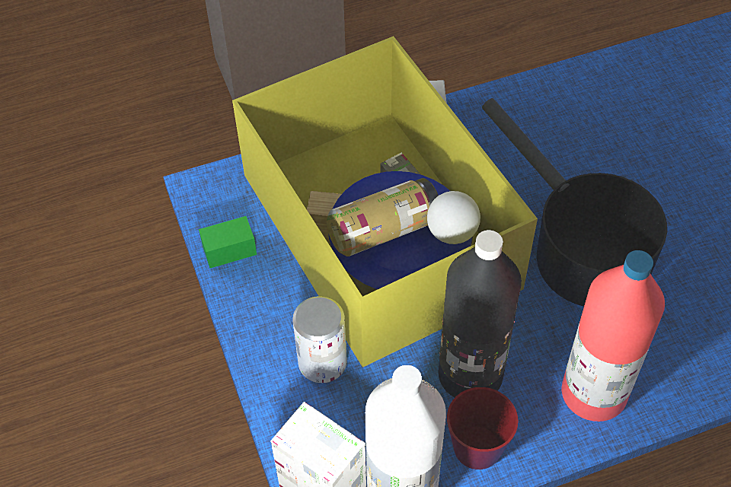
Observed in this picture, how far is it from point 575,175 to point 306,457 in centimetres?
67.9

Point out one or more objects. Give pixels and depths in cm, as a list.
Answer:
- can (320,338): 138.7 cm
- block (228,242): 156.9 cm

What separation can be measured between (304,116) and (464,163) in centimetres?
25.8

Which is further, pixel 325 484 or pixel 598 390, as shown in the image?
pixel 598 390

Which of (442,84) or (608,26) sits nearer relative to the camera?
(442,84)

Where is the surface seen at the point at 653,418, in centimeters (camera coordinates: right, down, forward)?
(37.9, 23.1, 145.0)

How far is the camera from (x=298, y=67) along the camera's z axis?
9.667 feet

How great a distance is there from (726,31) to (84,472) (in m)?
1.583

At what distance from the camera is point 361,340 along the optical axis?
4.731 ft

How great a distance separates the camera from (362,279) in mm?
1494

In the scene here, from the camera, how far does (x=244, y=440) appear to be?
2436 millimetres

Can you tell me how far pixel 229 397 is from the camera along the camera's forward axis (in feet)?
8.194

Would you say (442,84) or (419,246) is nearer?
(419,246)

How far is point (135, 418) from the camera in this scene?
2.471 meters

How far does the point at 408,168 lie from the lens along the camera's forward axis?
163.1 centimetres

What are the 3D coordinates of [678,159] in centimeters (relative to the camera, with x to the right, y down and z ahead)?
(48.3, -13.0, 170.0)

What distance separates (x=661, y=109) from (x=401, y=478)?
2.707ft

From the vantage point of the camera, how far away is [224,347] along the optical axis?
1.519 m
